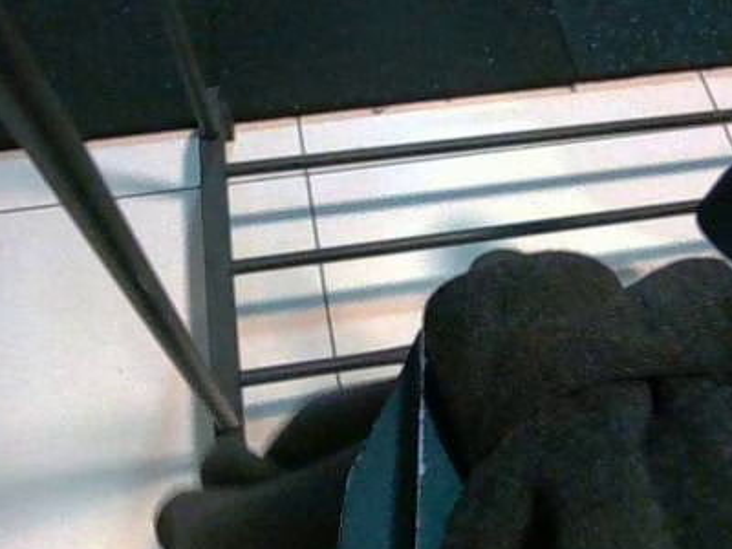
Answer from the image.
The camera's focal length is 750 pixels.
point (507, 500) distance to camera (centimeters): 7
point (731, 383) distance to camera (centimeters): 8
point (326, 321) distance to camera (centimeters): 81
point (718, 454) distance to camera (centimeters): 7
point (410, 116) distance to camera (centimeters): 91
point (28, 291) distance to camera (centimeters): 80
